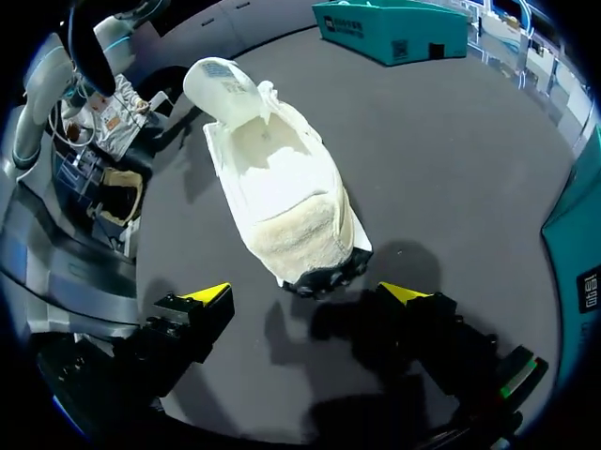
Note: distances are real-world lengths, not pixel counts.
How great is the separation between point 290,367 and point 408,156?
26.2 centimetres

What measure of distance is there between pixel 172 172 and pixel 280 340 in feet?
1.257

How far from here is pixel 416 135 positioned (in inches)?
8.38

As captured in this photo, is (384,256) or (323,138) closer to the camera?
(384,256)

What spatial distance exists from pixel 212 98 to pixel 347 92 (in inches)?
9.40

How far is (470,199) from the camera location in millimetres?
161

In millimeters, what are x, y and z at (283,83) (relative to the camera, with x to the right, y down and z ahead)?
(-47, -286, 362)

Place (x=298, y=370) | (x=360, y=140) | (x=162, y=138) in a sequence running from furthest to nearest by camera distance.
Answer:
(x=162, y=138), (x=360, y=140), (x=298, y=370)

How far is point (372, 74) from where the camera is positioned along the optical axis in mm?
296

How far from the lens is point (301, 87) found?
33.2 centimetres

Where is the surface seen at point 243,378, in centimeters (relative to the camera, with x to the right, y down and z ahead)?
(-6.6, 17.7, 15.5)

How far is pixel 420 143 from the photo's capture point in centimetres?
20.6

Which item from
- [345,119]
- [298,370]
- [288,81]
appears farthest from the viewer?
[288,81]

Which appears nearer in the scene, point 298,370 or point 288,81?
point 298,370

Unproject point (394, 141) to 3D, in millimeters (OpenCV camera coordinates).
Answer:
(113, -93, 219)

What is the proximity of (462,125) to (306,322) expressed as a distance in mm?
324

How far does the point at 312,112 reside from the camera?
0.934ft

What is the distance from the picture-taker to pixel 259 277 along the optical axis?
19.9 cm

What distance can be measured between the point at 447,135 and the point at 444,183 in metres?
0.082

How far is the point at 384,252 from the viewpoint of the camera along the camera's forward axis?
0.173 meters

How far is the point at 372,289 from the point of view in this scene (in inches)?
6.41

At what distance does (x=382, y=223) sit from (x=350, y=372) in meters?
0.147

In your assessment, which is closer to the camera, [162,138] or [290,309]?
[290,309]
